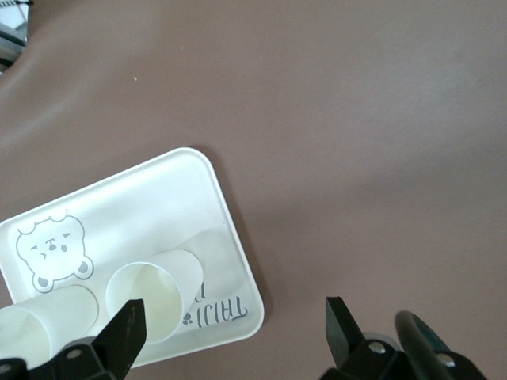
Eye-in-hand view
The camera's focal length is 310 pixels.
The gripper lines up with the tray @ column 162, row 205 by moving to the left.
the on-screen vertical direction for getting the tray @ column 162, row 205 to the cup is down
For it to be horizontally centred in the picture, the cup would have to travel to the right.
